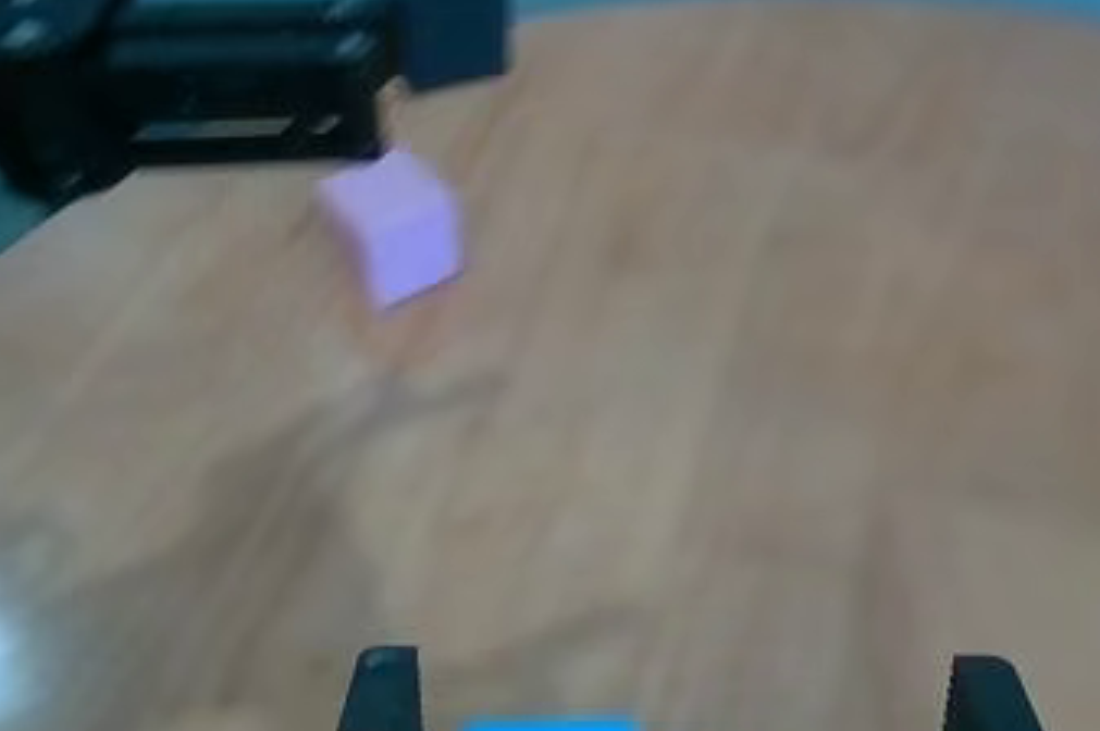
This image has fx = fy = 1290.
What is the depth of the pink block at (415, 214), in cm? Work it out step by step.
Actual size ≈ 3.1 cm
Edges: (355, 245), (451, 197)
Size in the image = √((451 - 355)² + (245 - 197)²) = 107 px
Distance = focal length · actual size / size in the image = 1290 · 3.1 / 107 = 37.4 cm
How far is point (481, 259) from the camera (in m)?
0.404
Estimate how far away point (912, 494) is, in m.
0.334
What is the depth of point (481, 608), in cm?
31.3
